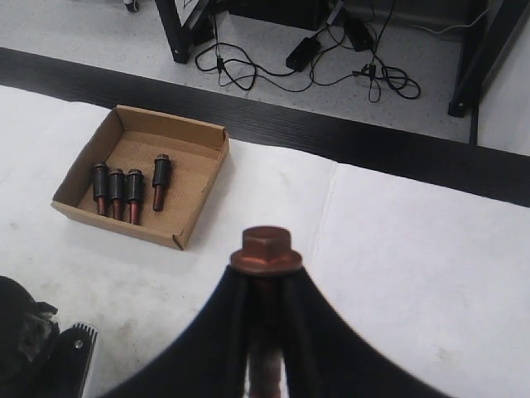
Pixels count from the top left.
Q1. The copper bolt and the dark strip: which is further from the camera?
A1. dark strip

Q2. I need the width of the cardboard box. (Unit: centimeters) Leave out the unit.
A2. 16.8

